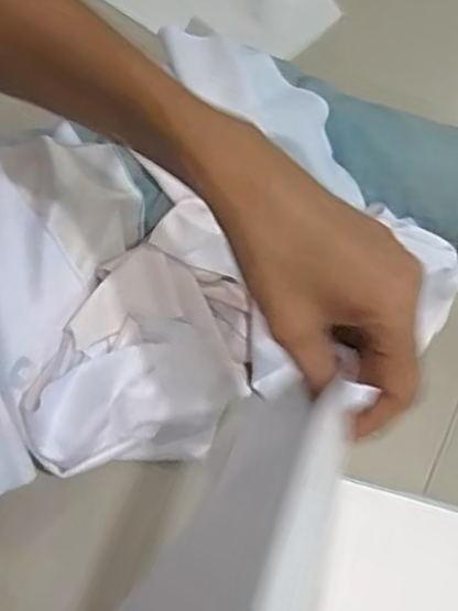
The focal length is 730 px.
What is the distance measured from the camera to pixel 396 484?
1.818 ft

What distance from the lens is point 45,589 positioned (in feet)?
1.67

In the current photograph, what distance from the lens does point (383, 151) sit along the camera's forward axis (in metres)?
0.58

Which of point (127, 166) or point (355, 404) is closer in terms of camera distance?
point (355, 404)

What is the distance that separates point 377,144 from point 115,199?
0.22 m

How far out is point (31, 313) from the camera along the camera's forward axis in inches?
18.55

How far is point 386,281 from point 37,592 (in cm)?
34.8

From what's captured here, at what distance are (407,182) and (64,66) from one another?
1.087ft

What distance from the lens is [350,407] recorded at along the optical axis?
345mm

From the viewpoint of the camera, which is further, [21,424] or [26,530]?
[26,530]

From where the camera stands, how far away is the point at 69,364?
1.578 feet

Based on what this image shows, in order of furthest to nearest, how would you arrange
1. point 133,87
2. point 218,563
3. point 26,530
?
point 26,530
point 218,563
point 133,87

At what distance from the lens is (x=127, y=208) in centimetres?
50.3

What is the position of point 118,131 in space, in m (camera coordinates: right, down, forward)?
(-0.053, -0.084, 0.344)

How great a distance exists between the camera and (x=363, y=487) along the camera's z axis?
0.54 m

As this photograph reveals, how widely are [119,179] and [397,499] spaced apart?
0.30m

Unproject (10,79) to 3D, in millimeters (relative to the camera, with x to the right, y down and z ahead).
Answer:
(-112, -116, 365)

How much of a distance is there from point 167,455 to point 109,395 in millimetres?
83

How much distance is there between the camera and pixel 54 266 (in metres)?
0.48

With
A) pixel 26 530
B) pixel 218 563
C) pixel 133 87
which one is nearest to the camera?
pixel 133 87

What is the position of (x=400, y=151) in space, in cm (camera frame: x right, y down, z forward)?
(13.5, -12.3, 57.7)

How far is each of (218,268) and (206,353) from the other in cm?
6.3

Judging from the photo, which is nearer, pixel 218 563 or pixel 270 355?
pixel 218 563
